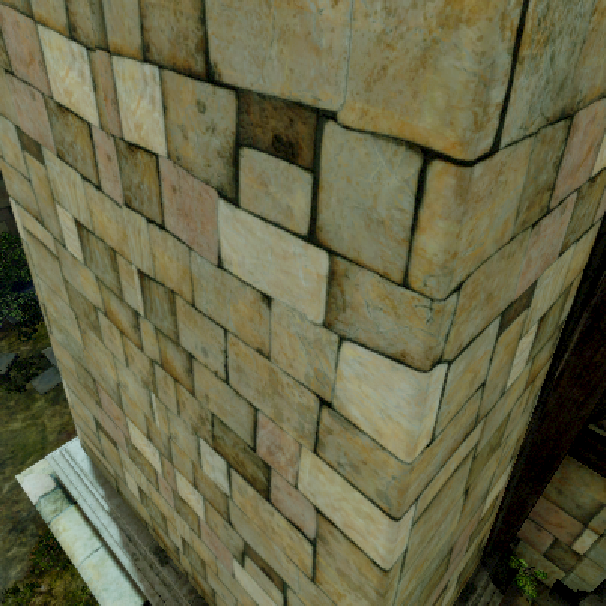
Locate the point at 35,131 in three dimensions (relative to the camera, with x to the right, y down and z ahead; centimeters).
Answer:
(-161, -104, 301)

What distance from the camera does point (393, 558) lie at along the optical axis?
2133mm

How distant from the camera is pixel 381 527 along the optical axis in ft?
6.72

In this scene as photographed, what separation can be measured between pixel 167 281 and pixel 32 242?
83.7 inches

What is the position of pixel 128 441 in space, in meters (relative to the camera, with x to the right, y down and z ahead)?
(-1.54, 1.23, 4.46)

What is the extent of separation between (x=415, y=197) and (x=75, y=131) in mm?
2099

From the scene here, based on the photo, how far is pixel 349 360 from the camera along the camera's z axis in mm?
1744

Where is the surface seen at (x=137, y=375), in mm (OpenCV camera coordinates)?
(-1162, 509, 3521)

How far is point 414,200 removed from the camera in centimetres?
127

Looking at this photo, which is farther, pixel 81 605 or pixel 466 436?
pixel 81 605

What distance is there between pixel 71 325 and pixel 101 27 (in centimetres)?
280

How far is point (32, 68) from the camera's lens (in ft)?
8.77

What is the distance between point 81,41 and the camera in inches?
85.9

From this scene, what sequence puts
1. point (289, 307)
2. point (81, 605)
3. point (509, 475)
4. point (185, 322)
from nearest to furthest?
point (289, 307), point (185, 322), point (509, 475), point (81, 605)

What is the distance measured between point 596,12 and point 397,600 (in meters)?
2.77

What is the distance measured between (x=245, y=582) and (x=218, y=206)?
3.05 m

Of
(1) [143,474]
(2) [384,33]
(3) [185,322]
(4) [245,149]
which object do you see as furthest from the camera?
(1) [143,474]

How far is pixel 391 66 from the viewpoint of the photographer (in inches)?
45.7

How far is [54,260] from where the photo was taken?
381 cm

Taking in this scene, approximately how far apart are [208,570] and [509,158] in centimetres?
433

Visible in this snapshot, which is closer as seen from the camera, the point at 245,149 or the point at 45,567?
the point at 245,149

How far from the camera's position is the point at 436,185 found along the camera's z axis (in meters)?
1.20

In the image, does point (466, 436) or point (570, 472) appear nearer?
point (466, 436)
